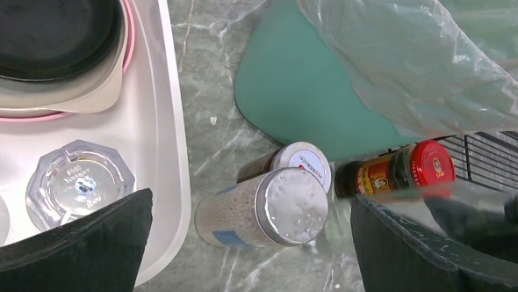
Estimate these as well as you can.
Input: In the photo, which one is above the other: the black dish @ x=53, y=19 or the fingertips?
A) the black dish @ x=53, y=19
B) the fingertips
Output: A)
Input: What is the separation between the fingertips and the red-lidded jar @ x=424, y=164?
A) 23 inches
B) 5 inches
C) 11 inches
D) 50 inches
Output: C)
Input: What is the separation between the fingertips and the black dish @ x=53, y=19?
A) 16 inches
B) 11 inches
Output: B)
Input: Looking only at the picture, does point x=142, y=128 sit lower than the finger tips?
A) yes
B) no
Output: B)
